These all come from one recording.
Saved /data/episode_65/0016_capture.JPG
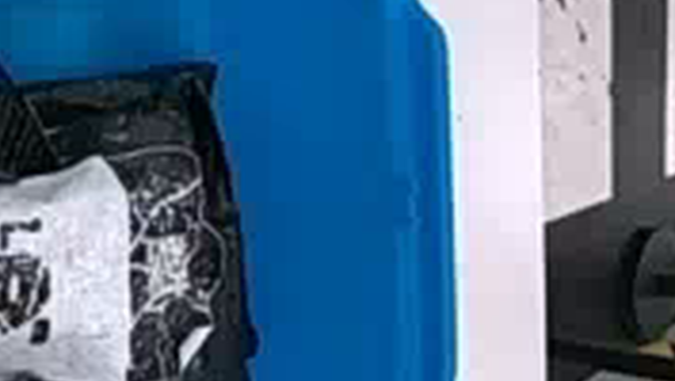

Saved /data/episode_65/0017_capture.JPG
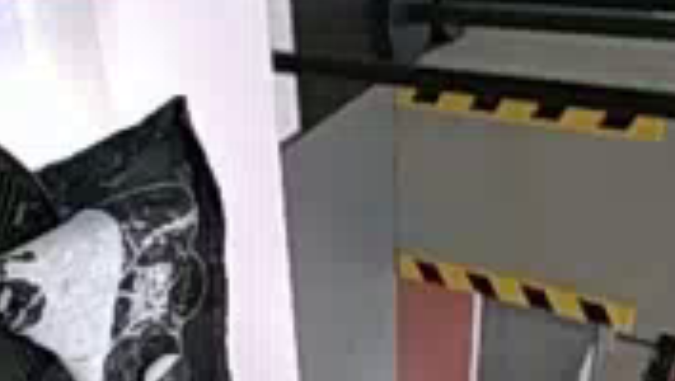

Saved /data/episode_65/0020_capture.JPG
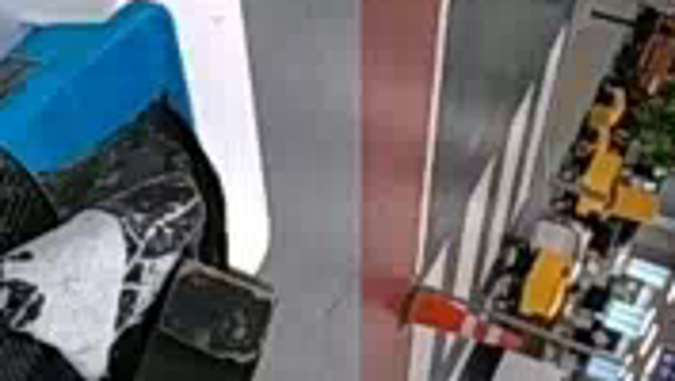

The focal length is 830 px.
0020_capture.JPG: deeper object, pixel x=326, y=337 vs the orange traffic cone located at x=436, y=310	orange traffic cone located at x=436, y=310
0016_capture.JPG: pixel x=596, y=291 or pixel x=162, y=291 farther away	pixel x=596, y=291
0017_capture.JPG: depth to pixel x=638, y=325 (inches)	99
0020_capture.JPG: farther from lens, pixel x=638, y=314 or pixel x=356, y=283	pixel x=638, y=314
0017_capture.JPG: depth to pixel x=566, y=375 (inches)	249
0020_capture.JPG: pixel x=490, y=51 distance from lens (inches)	199
